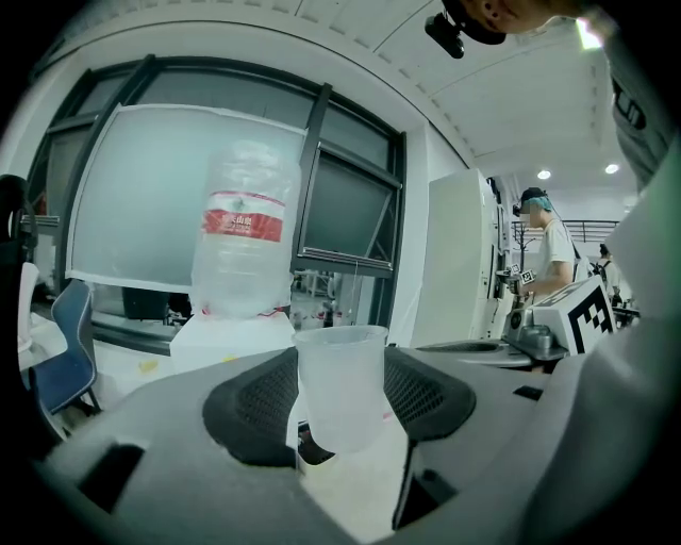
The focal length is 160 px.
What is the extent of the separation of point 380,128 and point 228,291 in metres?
1.920

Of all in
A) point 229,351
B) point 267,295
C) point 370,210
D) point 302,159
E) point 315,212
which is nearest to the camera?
point 229,351

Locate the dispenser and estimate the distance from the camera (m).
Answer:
(230, 337), 0.300 m

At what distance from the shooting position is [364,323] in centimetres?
161.1

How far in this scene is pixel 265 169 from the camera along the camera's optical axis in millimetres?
316

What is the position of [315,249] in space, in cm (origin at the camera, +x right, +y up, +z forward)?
(-16.4, 13.5, 101.5)

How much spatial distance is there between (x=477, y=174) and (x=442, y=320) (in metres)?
1.037

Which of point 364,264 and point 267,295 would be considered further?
point 364,264

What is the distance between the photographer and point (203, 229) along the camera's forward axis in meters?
0.291

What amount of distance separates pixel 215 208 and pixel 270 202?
0.126 metres

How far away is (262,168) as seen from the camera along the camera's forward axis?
1.018 feet

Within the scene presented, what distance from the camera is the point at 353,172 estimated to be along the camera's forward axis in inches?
47.46

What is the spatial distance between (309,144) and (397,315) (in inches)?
58.21

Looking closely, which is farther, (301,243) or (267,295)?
(301,243)

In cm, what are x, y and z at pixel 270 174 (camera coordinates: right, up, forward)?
(-16.4, 22.6, 32.5)

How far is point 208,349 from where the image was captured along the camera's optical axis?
0.252 meters

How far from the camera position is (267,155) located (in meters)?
0.313

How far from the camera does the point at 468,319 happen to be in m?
0.815

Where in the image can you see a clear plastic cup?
(341,389)
